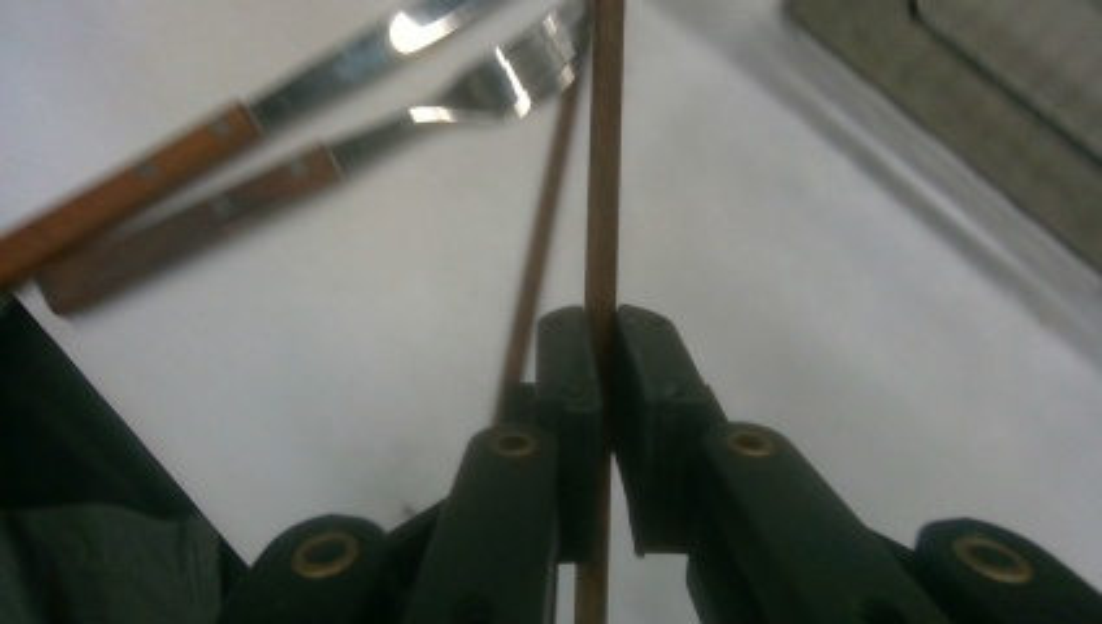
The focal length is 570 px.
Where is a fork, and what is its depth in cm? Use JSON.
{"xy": [528, 68], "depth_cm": 19.0}
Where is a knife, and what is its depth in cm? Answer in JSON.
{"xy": [261, 118], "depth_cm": 18.6}
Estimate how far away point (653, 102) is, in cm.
18.7
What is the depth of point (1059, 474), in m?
0.163
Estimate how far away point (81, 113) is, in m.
0.195
